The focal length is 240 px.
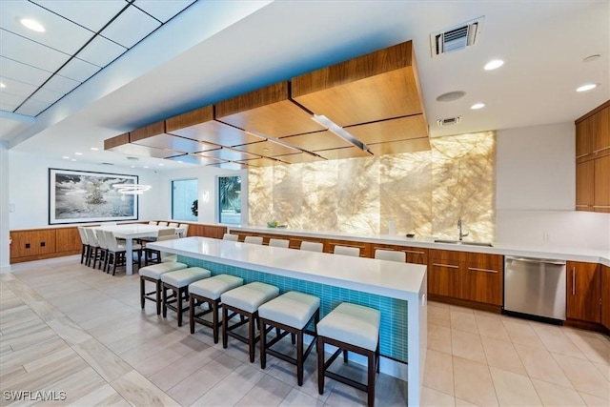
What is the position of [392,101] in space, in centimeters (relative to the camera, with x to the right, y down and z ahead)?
(75, -88, 209)

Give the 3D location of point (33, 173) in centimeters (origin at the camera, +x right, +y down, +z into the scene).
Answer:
(-742, -81, 664)

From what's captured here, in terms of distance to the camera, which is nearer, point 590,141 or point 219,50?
point 219,50

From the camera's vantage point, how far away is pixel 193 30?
182 centimetres

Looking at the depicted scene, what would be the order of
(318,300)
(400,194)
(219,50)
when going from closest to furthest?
1. (219,50)
2. (318,300)
3. (400,194)

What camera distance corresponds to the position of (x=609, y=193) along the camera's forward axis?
277cm

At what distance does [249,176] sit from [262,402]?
216 inches

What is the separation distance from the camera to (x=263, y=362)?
86.7 inches

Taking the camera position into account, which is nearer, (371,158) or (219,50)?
(219,50)

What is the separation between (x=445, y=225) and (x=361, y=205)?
59.5 inches

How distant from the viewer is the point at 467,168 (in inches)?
159

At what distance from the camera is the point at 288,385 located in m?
2.01

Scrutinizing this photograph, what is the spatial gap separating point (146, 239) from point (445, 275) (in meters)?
7.20

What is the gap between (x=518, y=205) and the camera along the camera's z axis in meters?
3.74

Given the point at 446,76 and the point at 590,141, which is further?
the point at 590,141

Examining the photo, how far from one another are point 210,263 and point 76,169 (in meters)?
7.11

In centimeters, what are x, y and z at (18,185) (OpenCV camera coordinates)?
(-757, -48, 641)

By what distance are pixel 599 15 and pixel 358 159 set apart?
3501mm

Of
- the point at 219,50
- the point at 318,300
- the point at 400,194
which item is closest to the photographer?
the point at 219,50

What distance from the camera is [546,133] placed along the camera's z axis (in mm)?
3562

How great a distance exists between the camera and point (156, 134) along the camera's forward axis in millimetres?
3170

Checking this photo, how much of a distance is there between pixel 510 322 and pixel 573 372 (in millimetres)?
953

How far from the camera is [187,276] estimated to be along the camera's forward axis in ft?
9.77
